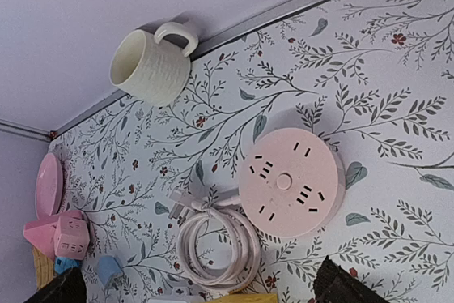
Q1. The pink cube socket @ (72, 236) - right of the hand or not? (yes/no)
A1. no

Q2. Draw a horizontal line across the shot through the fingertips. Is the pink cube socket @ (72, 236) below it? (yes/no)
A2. no

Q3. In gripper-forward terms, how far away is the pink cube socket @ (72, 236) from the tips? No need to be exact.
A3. roughly 28 centimetres

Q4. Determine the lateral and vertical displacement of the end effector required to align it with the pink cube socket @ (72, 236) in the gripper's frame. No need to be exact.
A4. left by 23 centimetres and down by 26 centimetres

